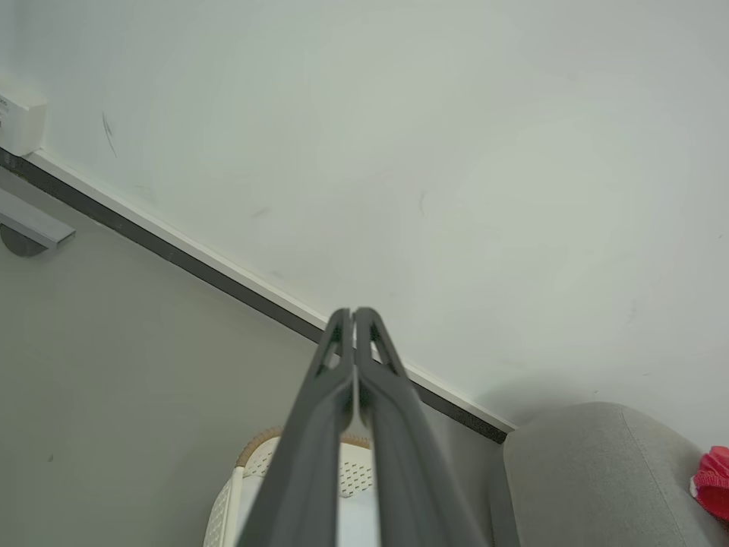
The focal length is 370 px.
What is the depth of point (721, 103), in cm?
42.4
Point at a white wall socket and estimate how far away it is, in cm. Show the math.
Pixel: (8, 103)
Opposite edges: (6, 149), (11, 77)
Apparent size = √((11 - 6)² + (149 - 77)²) = 72 px
Real size ≈ 10.3 cm
Distance from the camera = focal length · real size / apparent size = 370 · 10.3 / 72 = 52.9 cm
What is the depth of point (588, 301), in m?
0.611
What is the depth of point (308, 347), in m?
0.719
